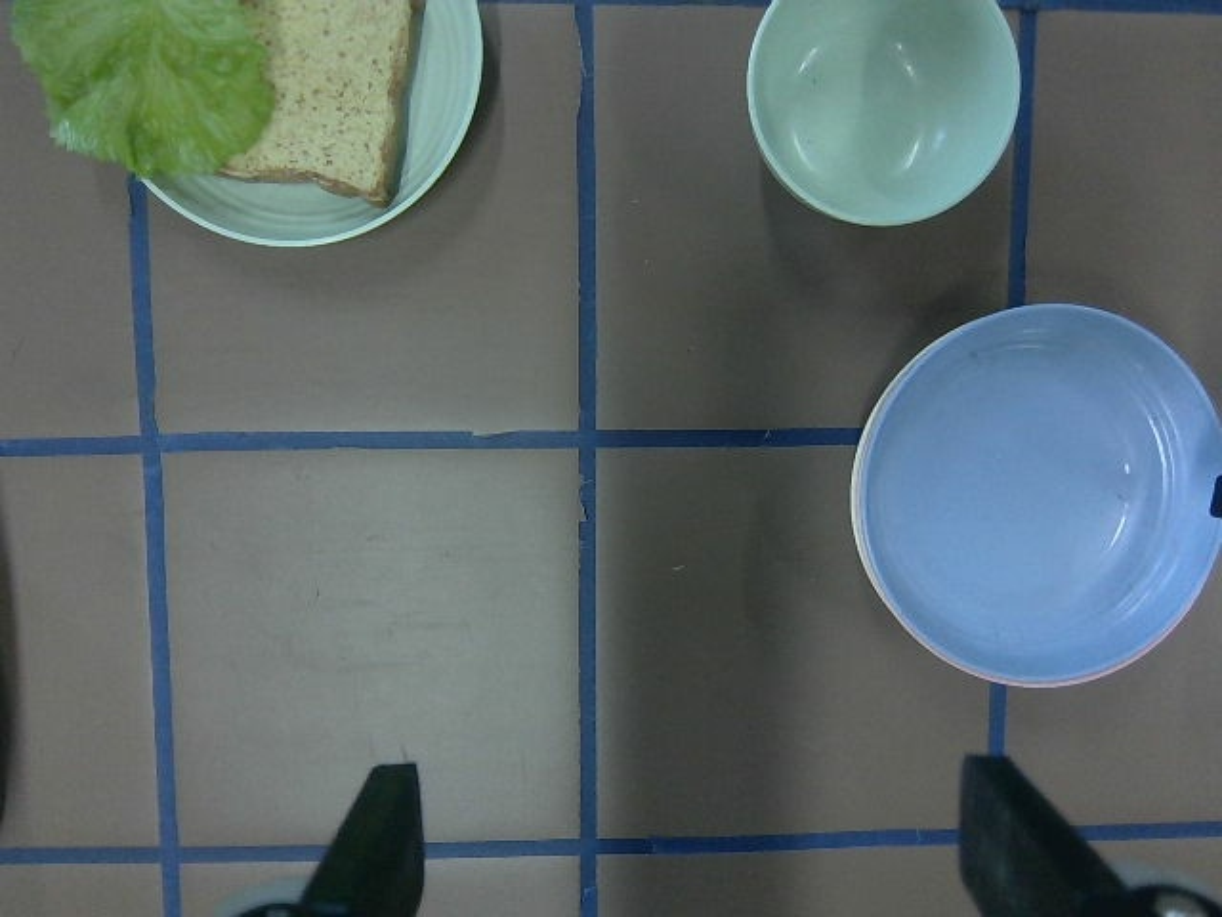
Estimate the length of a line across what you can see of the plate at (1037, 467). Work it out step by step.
True size ≈ 20.5 cm
Opposite edges: (1036, 306), (1036, 684)
Size in the image = 684 - 306 = 378 px
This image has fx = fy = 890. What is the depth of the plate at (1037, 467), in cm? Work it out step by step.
Distance from the camera = focal length * true size / size in the image = 890 * 20.5 / 378 = 48.3 cm
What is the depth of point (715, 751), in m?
0.518
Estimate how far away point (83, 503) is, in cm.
49.2
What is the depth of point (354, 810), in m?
0.129
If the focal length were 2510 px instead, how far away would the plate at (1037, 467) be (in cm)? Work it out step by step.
Distance from the camera = focal length * true size / size in the image = 2510 * 20.5 / 378 = 136.1 cm
